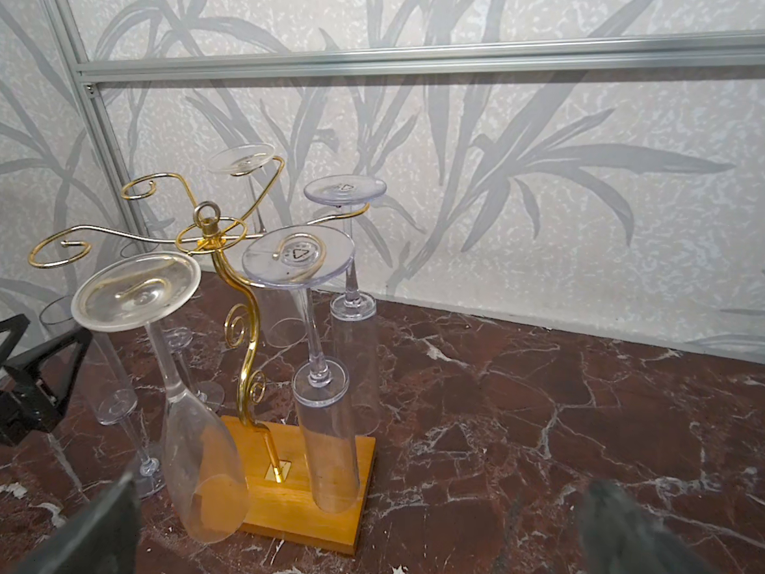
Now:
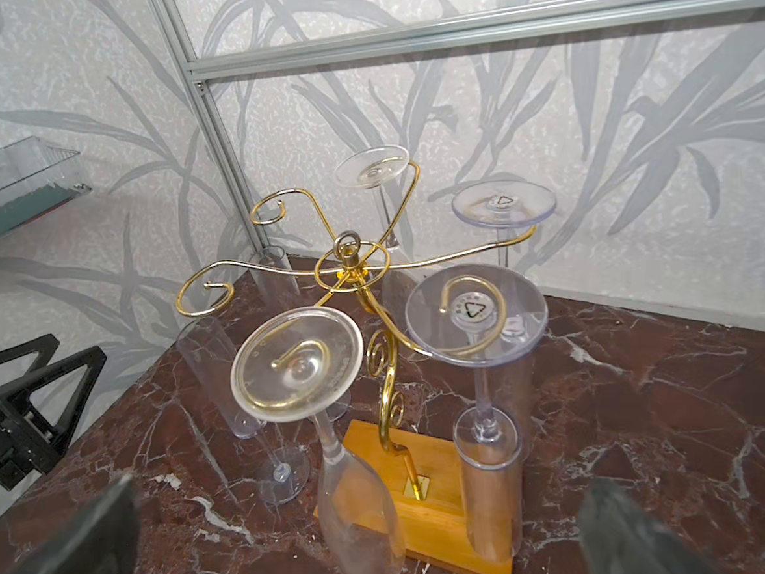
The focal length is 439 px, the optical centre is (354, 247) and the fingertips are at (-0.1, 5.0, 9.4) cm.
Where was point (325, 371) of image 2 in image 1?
[164, 297]
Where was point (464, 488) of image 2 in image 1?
[305, 445]
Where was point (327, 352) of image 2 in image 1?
[168, 285]
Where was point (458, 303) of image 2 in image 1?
[288, 250]
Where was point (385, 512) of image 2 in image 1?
[234, 474]
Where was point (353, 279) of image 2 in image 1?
[211, 245]
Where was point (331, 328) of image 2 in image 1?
[175, 267]
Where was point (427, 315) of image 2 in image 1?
[263, 259]
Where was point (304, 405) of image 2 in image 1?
[138, 319]
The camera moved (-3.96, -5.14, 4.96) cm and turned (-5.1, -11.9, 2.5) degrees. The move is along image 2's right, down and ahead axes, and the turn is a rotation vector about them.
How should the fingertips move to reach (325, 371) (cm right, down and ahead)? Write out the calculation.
Match in image 1: (164, 297)
Lens distortion: small
Without the rotation = (164, 297) rotated by (5.1, 11.9, -2.5) degrees = (267, 261)
Shift in y = 261 − 371 = -110 px
Pixels from centre = 261 − 247 = 14 px
Depth = (focal length × move down − pixels from centre × move ahead) ÷ shift = (439 × (-5.14) − 14 × 4.96) ÷ (-110) = (-2256.46 − 69.44) ÷ (-110) = -2325.9 ÷ (-110) = 21.1 cm
Right of the camera ≈ -1.4 cm
Down from the camera ≈ 5.6 cm
Offset = (right, down, depth) − fingertips = (-1.4, 5.6, 21.1) − (-0.1, 5.0, 9.4) = (-1.3, 0.6, 11.7) cm
Between the fingers? no
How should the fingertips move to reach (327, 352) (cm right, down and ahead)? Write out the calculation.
Match in image 1: (168, 285)
Lens distortion: small
Without the rotation = (168, 285) rotated by (5.1, 11.9, -2.5) degrees = (270, 250)
Shift in y = 250 − 352 = -102 px
Pixels from centre = 250 − 247 = 3 px
Depth = (focal length × move down − pixels from centre × move ahead) ÷ shift = (439 × (-5.14) − 3 × 4.96) ÷ (-102) = (-2256.46 − 14.88) ÷ (-102) = -2271.34 ÷ (-102) = 22.3 cm
Right of the camera ≈ -1.4 cm
Down from the camera ≈ 5.0 cm
Offset = (right, down, depth) − fingertips = (-1.4, 5.0, 22.3) − (-0.1, 5.0, 9.4) = (-1.3, 0.0, 12.9) cm
Between the fingers? no
